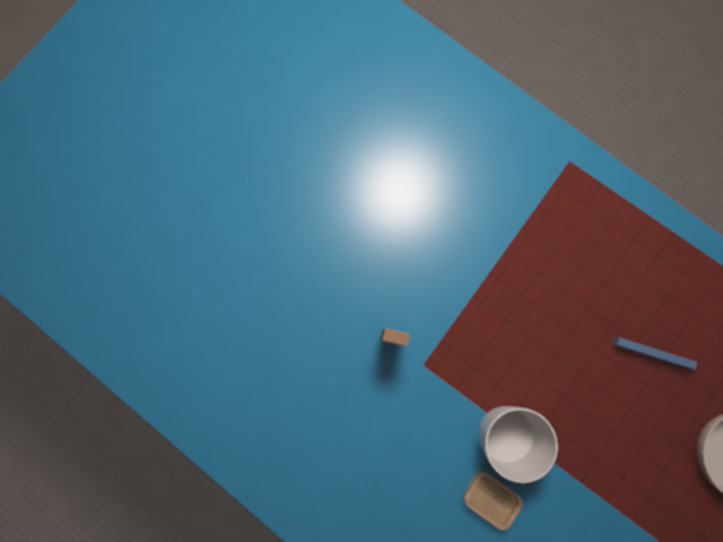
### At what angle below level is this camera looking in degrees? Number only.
82

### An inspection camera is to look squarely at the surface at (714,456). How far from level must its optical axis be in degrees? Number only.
90

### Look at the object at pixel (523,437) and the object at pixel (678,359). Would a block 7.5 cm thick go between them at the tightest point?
Yes

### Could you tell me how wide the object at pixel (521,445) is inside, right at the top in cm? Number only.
8.8

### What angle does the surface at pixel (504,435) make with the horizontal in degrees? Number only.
0

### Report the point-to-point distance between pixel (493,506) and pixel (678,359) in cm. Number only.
33.3

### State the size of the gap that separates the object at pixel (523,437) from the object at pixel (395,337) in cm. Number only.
14.8

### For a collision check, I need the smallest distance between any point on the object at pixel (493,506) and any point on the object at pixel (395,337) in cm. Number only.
20.7

